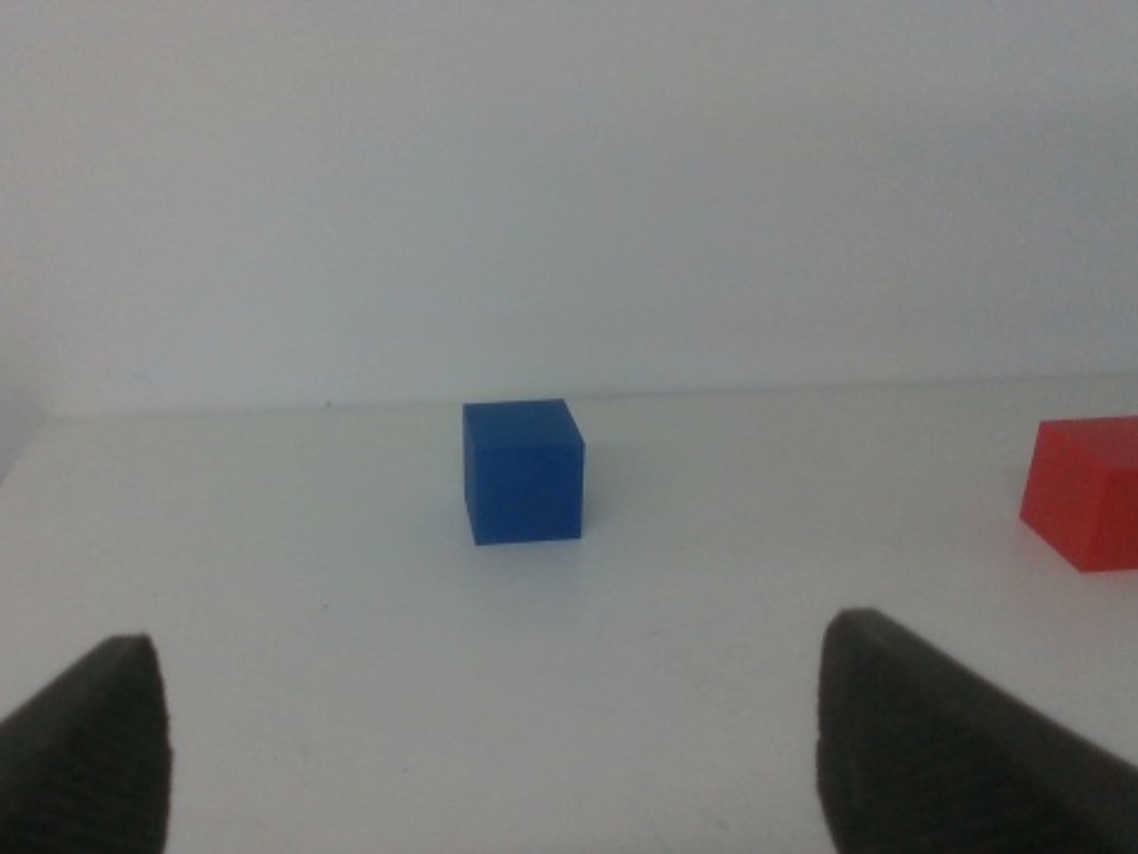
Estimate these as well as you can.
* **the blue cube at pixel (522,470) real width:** 0.053 m.
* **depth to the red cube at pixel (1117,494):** 0.453 m.
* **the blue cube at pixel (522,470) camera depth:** 0.488 m.
